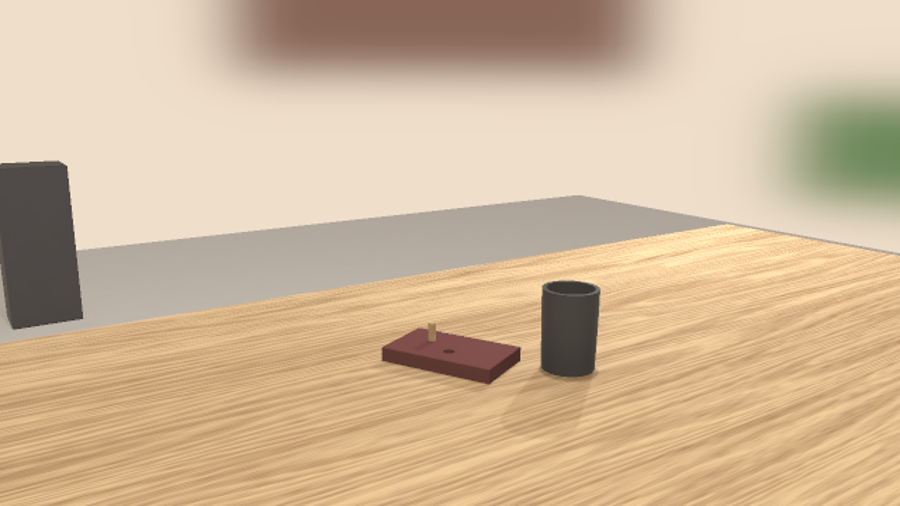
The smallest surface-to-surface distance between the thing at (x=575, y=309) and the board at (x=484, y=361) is 15 mm.
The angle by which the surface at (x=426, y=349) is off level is 2 degrees.
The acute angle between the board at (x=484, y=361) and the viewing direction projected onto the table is 61 degrees.
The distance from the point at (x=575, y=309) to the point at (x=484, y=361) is 68 mm.
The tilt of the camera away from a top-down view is 77 degrees.
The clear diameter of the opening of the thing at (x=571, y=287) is 32 mm.
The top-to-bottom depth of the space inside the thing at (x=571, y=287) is 49 mm.
